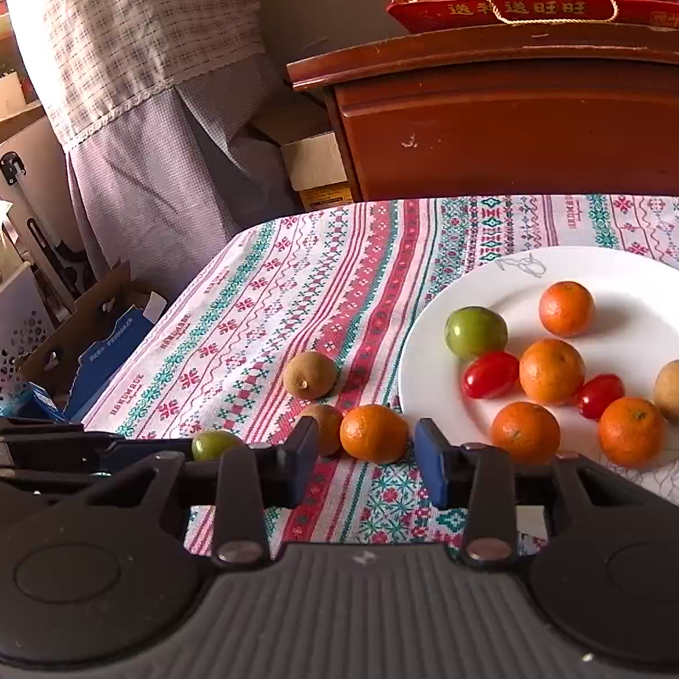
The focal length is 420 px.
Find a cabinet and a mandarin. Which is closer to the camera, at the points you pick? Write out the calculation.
Cabinet: at (569, 128), depth: about 29.6 cm
Mandarin: at (374, 433), depth: about 18.6 cm
Compare the depths: 18.6 < 29.6
Closer: mandarin
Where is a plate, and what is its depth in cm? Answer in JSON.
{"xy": [586, 270], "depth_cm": 25.5}
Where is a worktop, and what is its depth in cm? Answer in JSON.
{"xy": [313, 287], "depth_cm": 34.0}
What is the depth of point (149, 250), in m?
0.577
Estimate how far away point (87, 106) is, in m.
0.439
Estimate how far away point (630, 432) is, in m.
0.144
